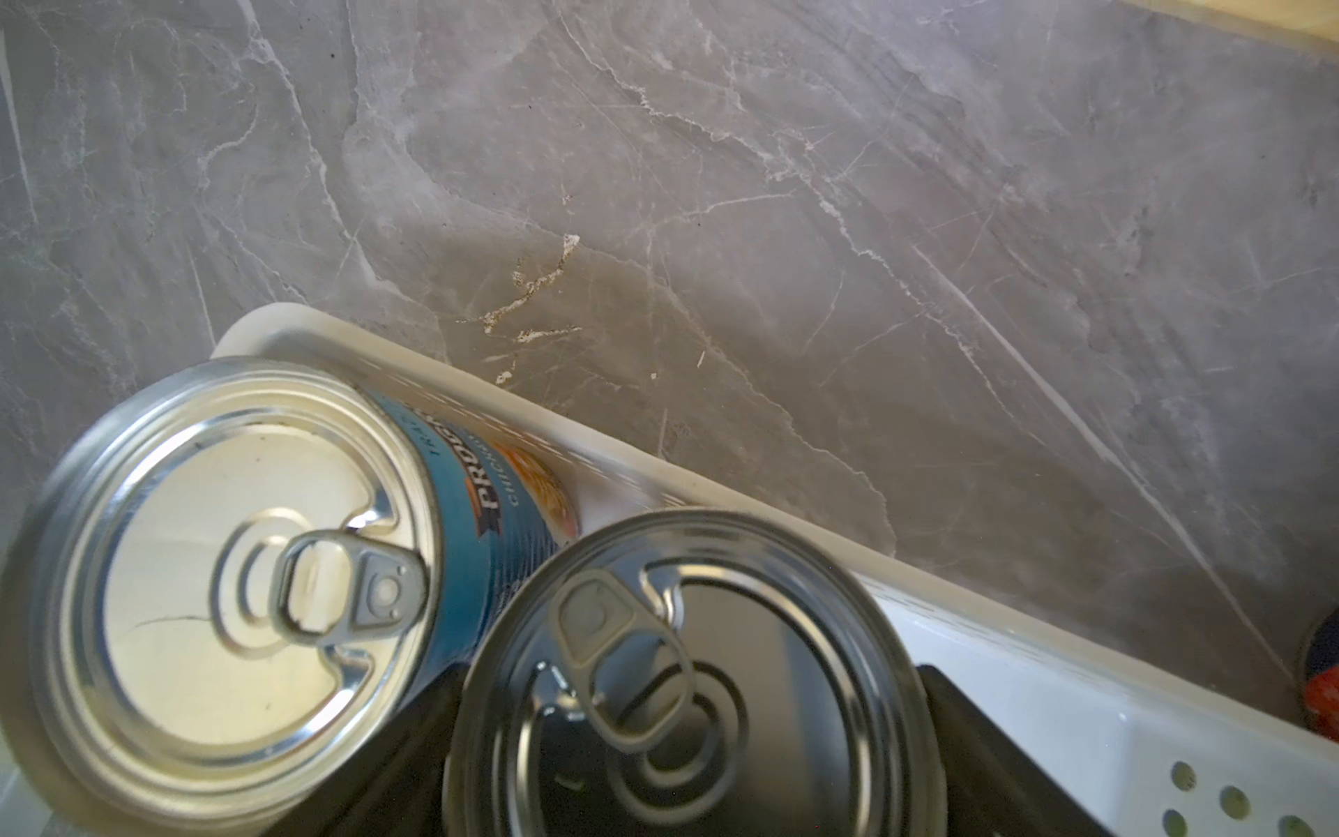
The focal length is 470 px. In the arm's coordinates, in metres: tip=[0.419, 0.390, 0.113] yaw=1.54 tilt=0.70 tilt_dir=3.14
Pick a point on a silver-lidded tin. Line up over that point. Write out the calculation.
Silver-lidded tin: pixel (674, 689)
Where the gripper would land: (686, 690)
Gap right in the picture ~ -0.002 m
Gap up in the picture ~ 0.004 m
Picture right, in the arm's axes = (cos(yaw), sin(yaw)) = (cos(1.54), sin(1.54)) = (0.031, 1.000)
Picture up, in the arm's axes = (-sin(yaw), cos(yaw)) = (-1.000, 0.031)
Move = gap right * picture right + gap up * picture up = -0.002 * (0.031, 1.000) + 0.004 * (-1.000, 0.031) = (-0.004, -0.002) m
Target = tip + move = (0.419, 0.390) + (-0.004, -0.002) = (0.415, 0.388) m
Distance to move = sqrt((-0.004)**2 + (-0.002)**2) = 0.004 m
Lined up to begin with (within 0.02 m)? 0.004 < 0.02, so yes
